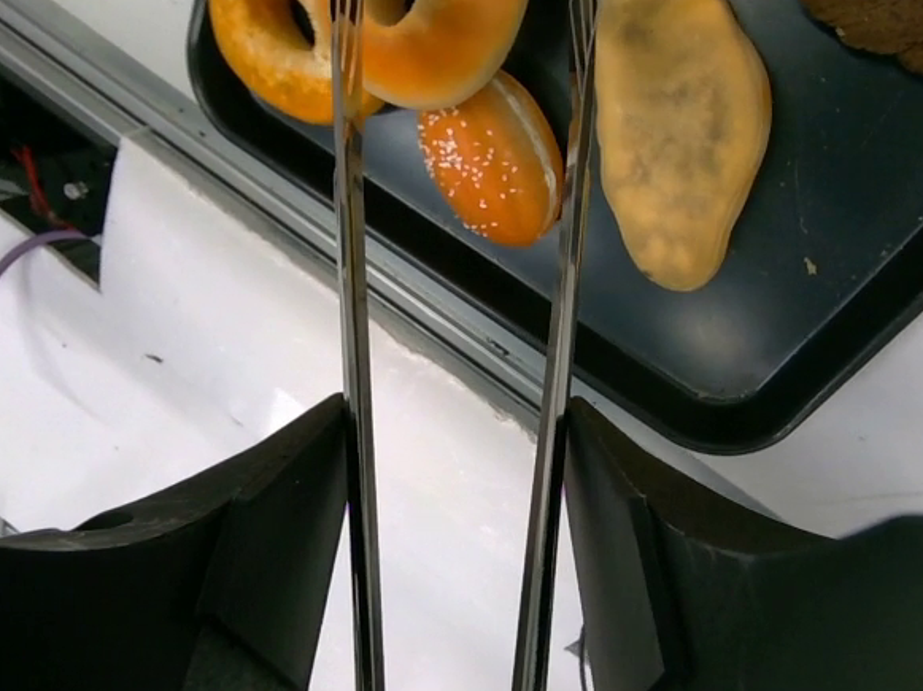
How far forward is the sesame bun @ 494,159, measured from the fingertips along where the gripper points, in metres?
Roughly 0.131 metres.
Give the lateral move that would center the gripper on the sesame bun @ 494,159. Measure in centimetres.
Right 1.0 centimetres.
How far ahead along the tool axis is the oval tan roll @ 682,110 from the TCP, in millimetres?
Roughly 123 millimetres.
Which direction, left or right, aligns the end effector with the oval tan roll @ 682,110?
Right.
